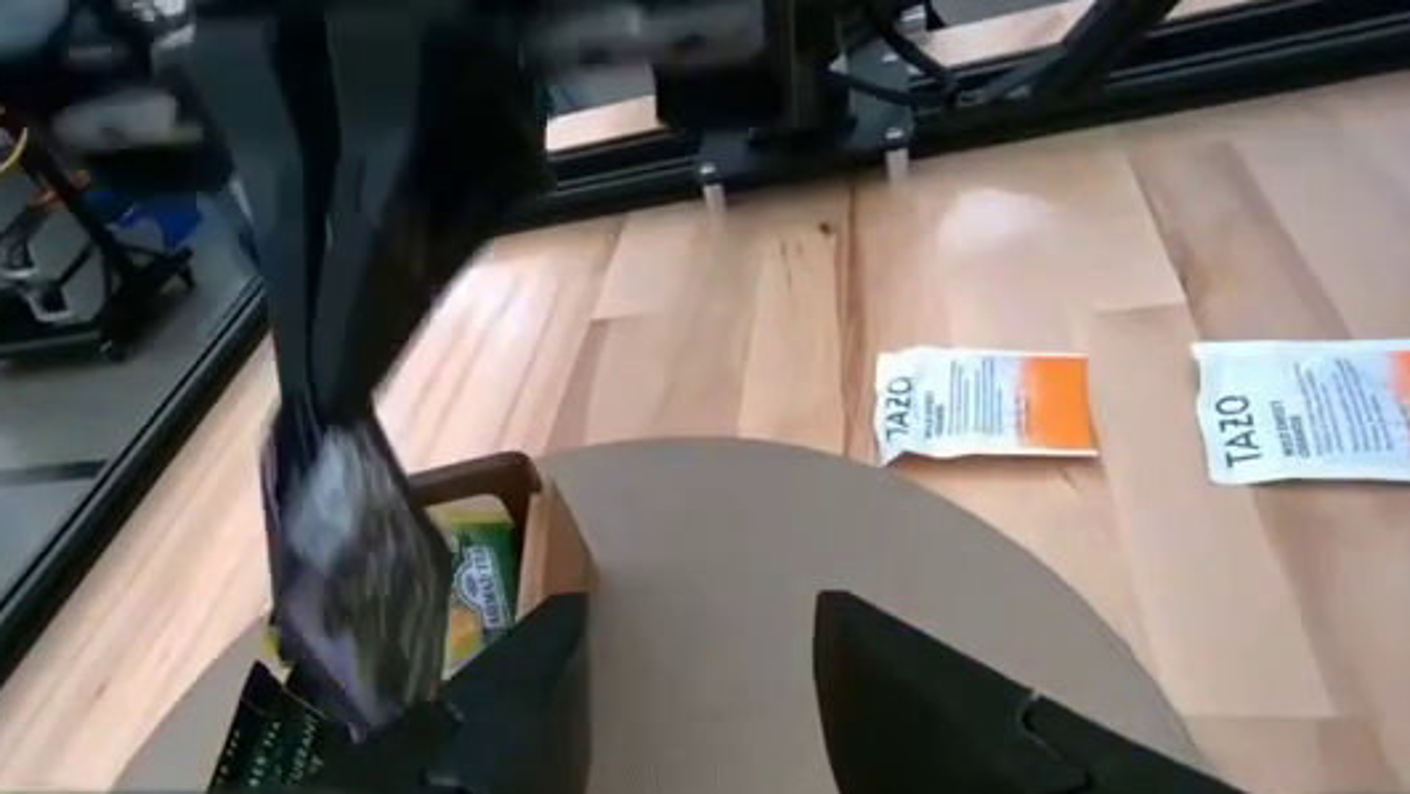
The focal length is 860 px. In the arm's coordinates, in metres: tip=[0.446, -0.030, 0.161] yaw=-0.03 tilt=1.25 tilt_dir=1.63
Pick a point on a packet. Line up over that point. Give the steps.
Packet: pixel (1321, 410)
Where the gripper would land: below the picture
Offset right in the picture ~ 0.199 m
Offset up in the picture ~ 0.171 m
Picture right, in the arm's axes = (cos(yaw), sin(yaw)) = (cos(-0.03), sin(-0.03)) = (1.000, -0.030)
Picture up, in the arm's axes = (-sin(yaw), cos(yaw)) = (0.030, 1.000)
Move = offset right * picture right + offset up * picture up = 0.199 * (1.000, -0.030) + 0.171 * (0.030, 1.000) = (0.204, 0.165) m
New position = tip + move = (0.446, -0.030) + (0.204, 0.165) = (0.650, 0.135) m
Distance to move = sqrt(0.204**2 + 0.165**2) = 0.262 m
Lined up to begin with (within 0.02 m)? 0.262 >= 0.02, so no
